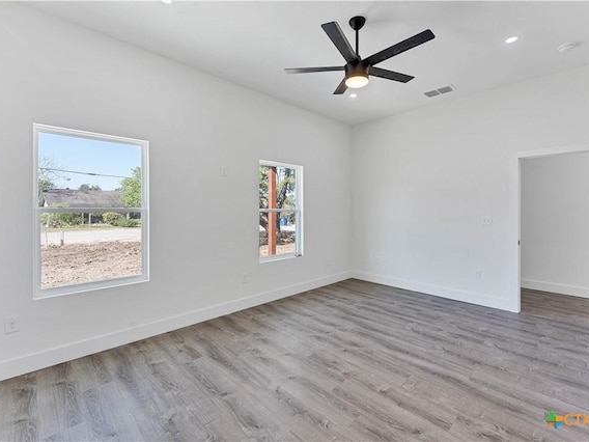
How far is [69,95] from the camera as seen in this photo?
2.69 metres

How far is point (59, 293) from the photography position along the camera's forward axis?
2.67 m

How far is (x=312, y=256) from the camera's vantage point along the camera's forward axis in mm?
5047

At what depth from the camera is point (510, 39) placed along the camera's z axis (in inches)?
111

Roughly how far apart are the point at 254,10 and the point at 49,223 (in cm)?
267

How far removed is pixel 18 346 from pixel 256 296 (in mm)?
2468

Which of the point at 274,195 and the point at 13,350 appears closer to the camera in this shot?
the point at 13,350

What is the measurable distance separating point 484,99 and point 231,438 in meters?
4.97

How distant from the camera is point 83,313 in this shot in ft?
9.02

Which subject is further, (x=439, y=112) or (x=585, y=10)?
(x=439, y=112)

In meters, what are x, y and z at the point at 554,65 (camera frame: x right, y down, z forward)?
(3.08, -1.84, 3.29)

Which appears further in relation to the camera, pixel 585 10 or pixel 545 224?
pixel 545 224

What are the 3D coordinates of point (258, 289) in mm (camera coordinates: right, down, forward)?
(-522, 1021, 4215)

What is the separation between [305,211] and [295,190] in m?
0.40

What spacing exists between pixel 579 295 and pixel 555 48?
12.3 ft

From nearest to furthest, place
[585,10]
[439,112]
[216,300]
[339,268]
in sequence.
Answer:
[585,10], [216,300], [439,112], [339,268]

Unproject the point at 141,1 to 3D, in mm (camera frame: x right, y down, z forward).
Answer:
(-1279, -1840, 2421)

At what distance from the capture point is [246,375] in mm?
2400

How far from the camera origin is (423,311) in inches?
151

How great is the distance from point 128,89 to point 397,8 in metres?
2.74

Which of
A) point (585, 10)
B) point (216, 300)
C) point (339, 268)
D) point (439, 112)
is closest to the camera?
point (585, 10)

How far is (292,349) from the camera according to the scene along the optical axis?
2.84 meters

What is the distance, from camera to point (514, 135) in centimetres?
380
